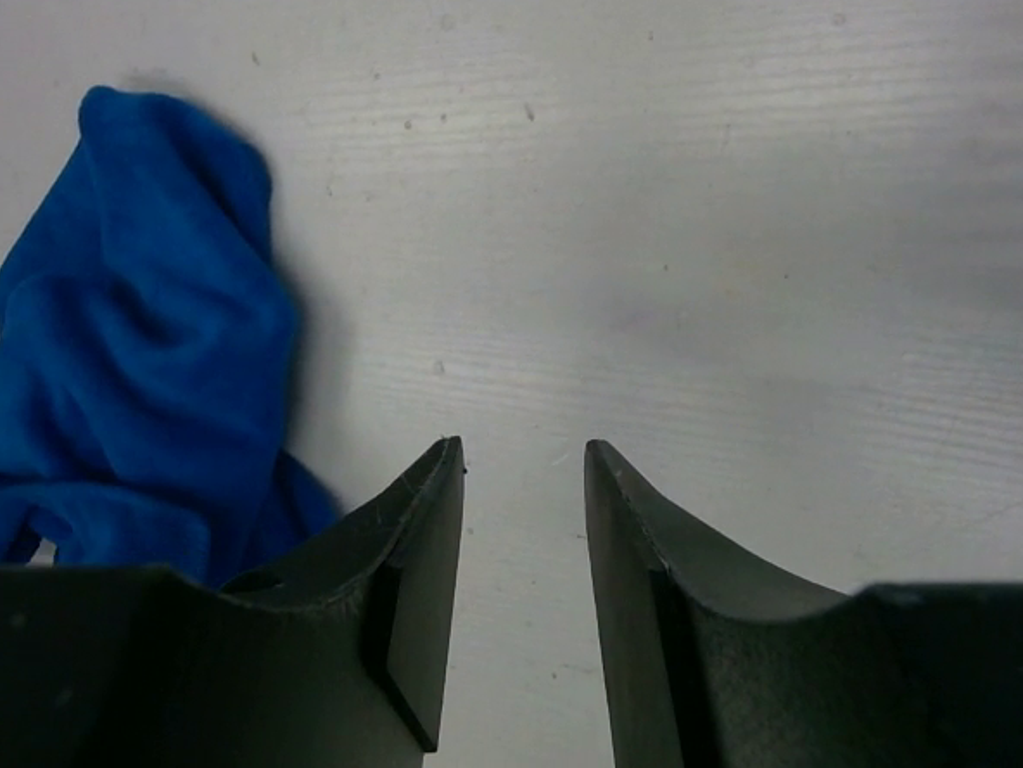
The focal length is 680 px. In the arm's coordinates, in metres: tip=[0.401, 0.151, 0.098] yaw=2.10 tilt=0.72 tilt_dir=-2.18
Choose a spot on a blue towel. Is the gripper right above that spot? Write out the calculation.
Blue towel: pixel (121, 443)
Where the gripper would land: (613, 370)
Error right in the image ≈ -0.165 m
Error up in the image ≈ -0.029 m
Image right, in the arm's axes = (cos(yaw), sin(yaw)) = (cos(2.10), sin(2.10)) = (-0.505, 0.863)
Image up, in the arm's axes = (-sin(yaw), cos(yaw)) = (-0.863, -0.505)
Move = error right × image right + error up × image up = -0.165 × (-0.505, 0.863) + (-0.029) × (-0.863, -0.505) = (0.108, -0.128) m
Goal = tip + move = (0.401, 0.151) + (0.108, -0.128) = (0.509, 0.023) m
Distance to move = √(0.108² + (-0.128)²) = 0.167 m
Lined up (within 0.02 m)? 0.167 ≥ 0.02, so no
